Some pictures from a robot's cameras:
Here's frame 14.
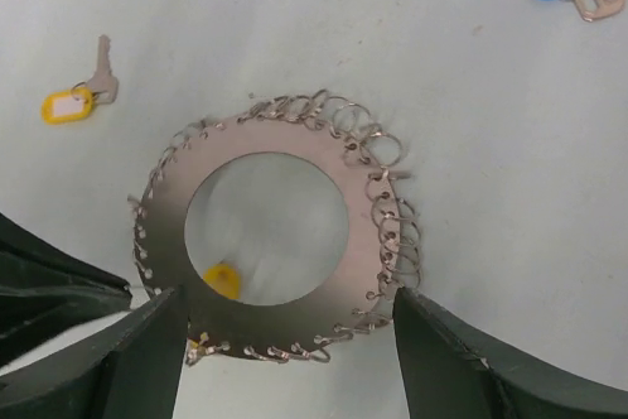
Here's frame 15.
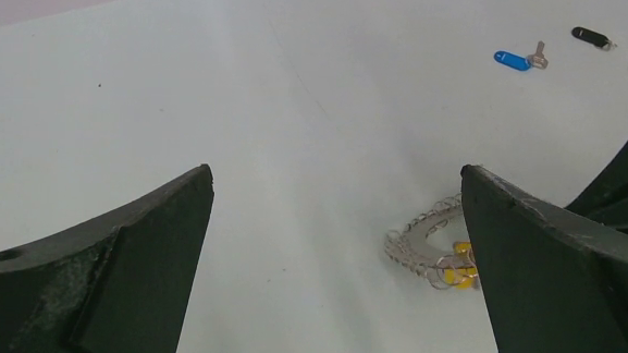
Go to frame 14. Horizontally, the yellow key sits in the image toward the left.
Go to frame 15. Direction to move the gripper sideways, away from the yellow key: left.
